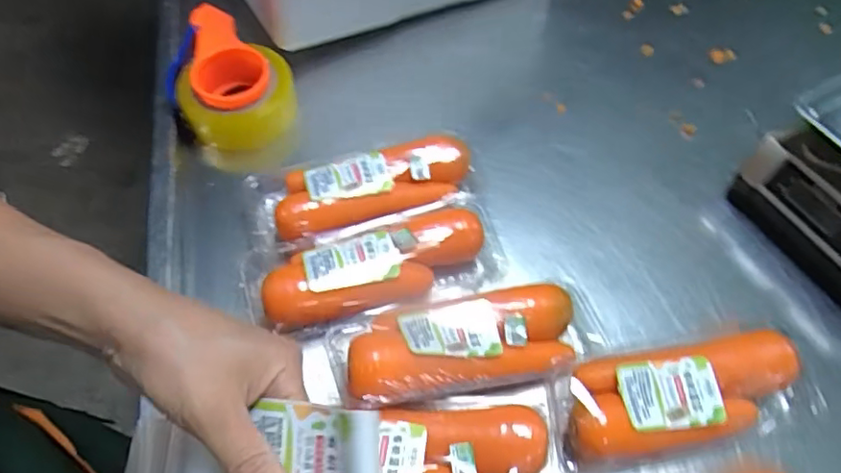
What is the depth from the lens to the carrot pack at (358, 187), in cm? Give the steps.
Edges: (268, 213), (470, 163)
Actual span parallel to the image plane ≈ 20.5 cm
Span in pixels = √((470 - 268)² + (213 - 163)²) = 208 px
Focal length ≈ 590 px
Depth = focal length · actual span / span in pixels = 590 · 20.5 / 208 = 58.1 cm
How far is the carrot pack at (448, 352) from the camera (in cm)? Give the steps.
Edges: (346, 359), (571, 321)
Actual span parallel to the image plane ≈ 18.7 cm
Span in pixels = √((571 - 346)² + (359 - 321)²) = 228 px
Depth = focal length · actual span / span in pixels = 590 · 18.7 / 228 = 48.4 cm
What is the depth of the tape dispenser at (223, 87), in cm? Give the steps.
Edges: (225, 11), (225, 169)
Actual span parallel to the image plane ≈ 17.6 cm
Span in pixels = 169 - 11 = 158 px
Depth = focal length · actual span / span in pixels = 590 · 17.6 / 158 = 65.7 cm
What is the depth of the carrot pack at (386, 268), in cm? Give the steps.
Edges: (258, 303), (486, 235)
Actual span parallel to the image plane ≈ 21.5 cm
Span in pixels = √((486 - 258)² + (303 - 235)²) = 238 px
Depth = focal length · actual span / span in pixels = 590 · 21.5 / 238 = 53.3 cm
